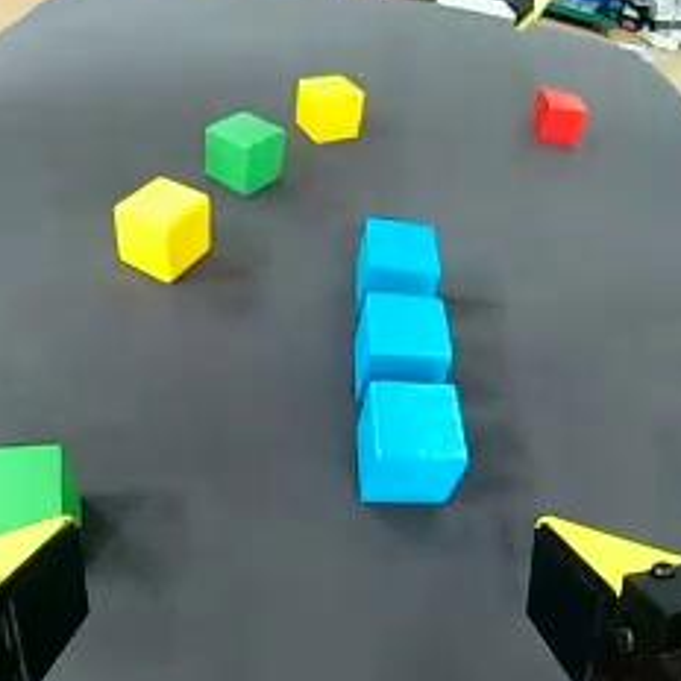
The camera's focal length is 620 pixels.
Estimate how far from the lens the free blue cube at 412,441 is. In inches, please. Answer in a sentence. The free blue cube at 412,441 has a depth from the camera of 7.3 in.
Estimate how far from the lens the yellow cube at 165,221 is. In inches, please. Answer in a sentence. The yellow cube at 165,221 has a depth from the camera of 9.7 in.
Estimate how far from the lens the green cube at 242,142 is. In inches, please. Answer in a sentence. The green cube at 242,142 has a depth from the camera of 11.9 in.
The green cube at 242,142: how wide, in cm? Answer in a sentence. The real width of the green cube at 242,142 is roughly 4.3 cm.
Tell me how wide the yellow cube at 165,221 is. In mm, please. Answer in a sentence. The physical width of the yellow cube at 165,221 comes out to 41 mm.
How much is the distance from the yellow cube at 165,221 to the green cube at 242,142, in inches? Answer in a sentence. Measured in 3D, the distance from the yellow cube at 165,221 to the green cube at 242,142 is 3.0 in.
